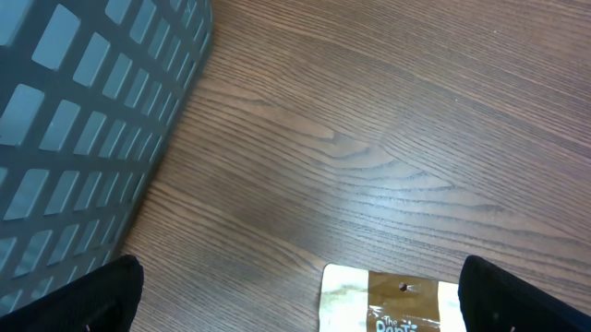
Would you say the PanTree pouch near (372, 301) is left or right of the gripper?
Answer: right
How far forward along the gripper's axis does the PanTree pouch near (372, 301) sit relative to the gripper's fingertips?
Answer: about 5.0 in
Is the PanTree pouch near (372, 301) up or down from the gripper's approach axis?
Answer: down
